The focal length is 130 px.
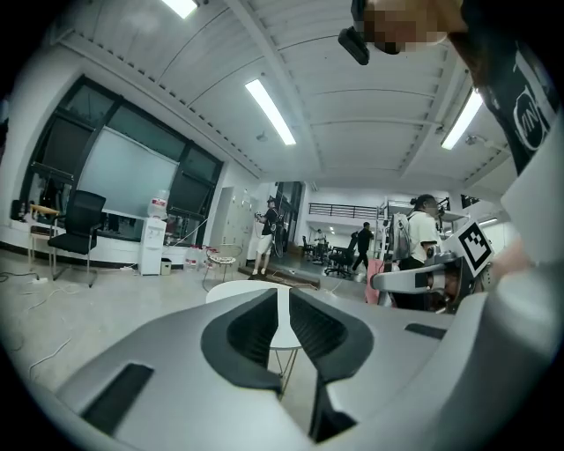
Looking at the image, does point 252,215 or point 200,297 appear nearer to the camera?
point 200,297

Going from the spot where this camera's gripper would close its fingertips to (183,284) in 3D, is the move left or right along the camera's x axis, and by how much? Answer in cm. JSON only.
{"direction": "left", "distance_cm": 144.6}

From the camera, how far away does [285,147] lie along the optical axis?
104.16 inches

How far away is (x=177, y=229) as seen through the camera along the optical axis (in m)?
2.308

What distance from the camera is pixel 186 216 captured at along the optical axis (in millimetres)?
2446

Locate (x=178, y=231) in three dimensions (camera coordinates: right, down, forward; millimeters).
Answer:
(-2132, 129, 2333)

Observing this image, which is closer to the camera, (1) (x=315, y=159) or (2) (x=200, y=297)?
(2) (x=200, y=297)

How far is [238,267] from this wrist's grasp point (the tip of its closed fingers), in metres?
3.197

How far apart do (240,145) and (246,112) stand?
1.040 m

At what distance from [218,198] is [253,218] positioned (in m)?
0.996

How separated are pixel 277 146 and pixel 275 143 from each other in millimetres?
126

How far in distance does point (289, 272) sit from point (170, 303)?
2.334m

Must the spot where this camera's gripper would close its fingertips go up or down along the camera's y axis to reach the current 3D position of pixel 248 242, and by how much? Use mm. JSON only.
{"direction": "down", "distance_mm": 391}

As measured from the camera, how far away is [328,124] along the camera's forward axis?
181.4cm

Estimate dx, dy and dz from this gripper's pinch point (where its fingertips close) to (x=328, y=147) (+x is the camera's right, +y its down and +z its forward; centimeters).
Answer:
(92.5, -162.0, 226.9)

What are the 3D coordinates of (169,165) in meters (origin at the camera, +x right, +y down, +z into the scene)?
(-2.181, -1.166, 1.994)

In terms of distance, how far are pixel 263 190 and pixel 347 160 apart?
272.1cm

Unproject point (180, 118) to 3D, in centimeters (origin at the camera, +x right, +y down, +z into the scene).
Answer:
(-180.6, -189.8, 162.2)

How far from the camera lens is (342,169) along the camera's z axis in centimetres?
295.1

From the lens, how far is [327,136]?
2101mm

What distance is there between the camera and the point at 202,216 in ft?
9.073

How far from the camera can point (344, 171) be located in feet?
9.661

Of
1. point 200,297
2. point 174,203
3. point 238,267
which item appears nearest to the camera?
point 200,297

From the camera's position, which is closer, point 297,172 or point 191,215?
point 191,215

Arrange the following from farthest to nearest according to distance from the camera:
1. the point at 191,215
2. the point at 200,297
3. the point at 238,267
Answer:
the point at 238,267, the point at 191,215, the point at 200,297

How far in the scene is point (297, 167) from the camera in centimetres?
338.9

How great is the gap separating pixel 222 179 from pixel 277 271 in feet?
8.228
